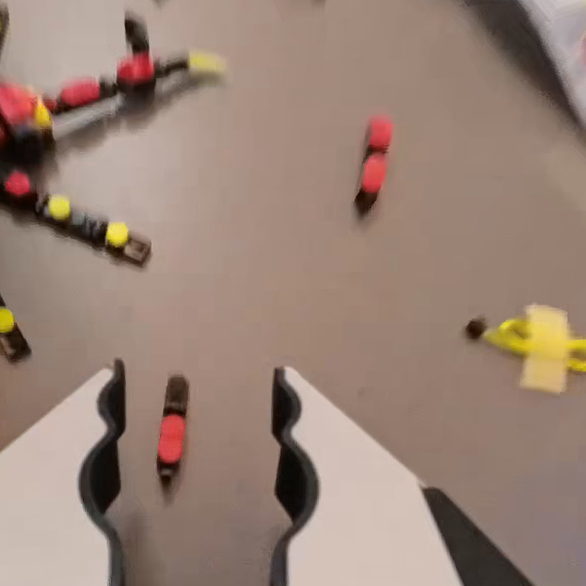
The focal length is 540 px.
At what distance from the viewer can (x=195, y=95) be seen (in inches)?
9.84

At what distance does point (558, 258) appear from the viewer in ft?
0.822

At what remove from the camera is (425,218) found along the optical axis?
24.6 cm

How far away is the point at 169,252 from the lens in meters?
0.211

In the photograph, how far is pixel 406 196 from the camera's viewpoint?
0.817ft

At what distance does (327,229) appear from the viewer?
0.233m
